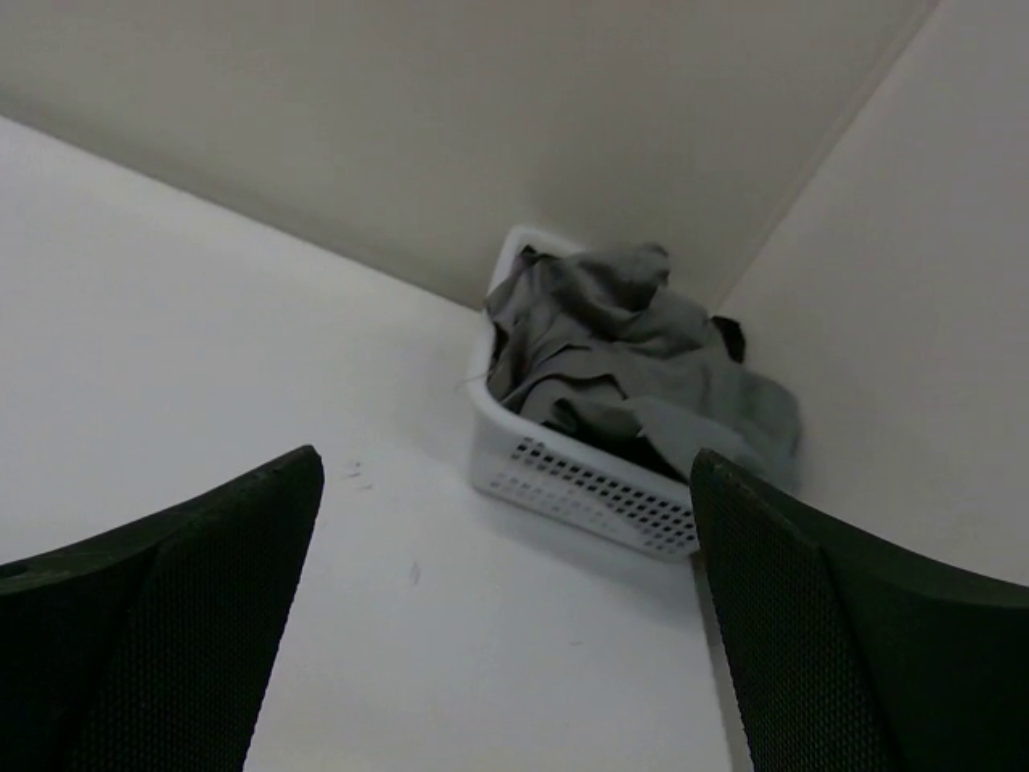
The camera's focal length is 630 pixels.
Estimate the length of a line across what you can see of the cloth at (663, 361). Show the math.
Actual size ≈ 27.4 cm
Edges: (492, 291), (798, 417)
Apparent size = √((798 - 492)² + (417 - 291)²) = 331 px
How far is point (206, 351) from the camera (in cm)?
49.1
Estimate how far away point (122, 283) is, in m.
0.51
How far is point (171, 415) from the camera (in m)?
0.43
